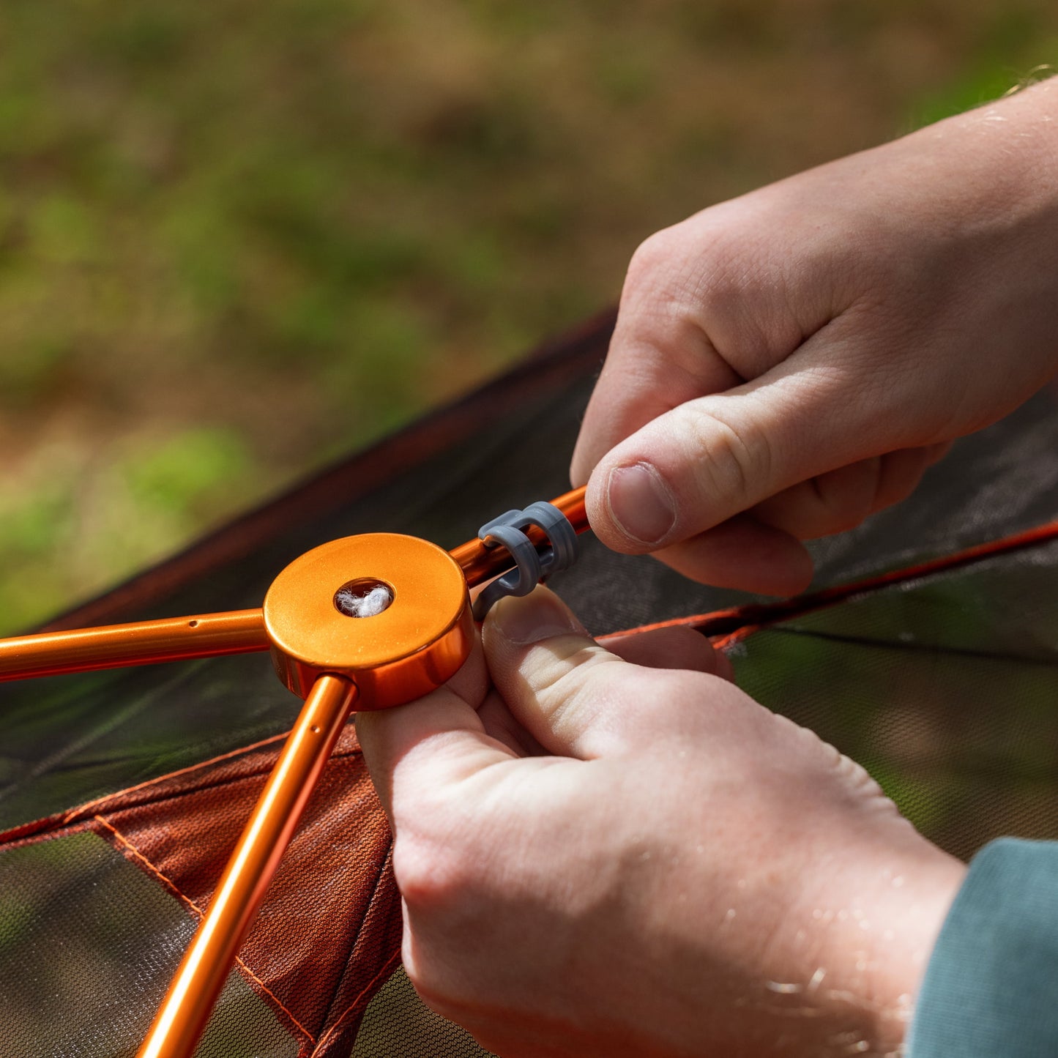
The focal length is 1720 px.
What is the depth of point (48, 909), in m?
0.383
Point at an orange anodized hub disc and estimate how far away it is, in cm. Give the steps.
Location: (382, 636)
Edge pixels: (266, 621), (471, 615)
Size in pixels = sqrt((471 - 266)^2 + (621 - 615)^2) = 205 px
Actual size: about 4.3 cm
Depth = focal length * actual size / size in pixels = 1720 * 4.3 / 205 = 36.1 cm
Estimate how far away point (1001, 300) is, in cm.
41.3
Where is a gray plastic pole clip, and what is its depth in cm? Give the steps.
Location: (526, 551)
Edge pixels: (474, 618), (561, 511)
Size in pixels = sqrt((561 - 474)^2 + (618 - 511)^2) = 138 px
Actual size: about 3.1 cm
Depth = focal length * actual size / size in pixels = 1720 * 3.1 / 138 = 38.6 cm
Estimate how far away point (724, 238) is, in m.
0.423
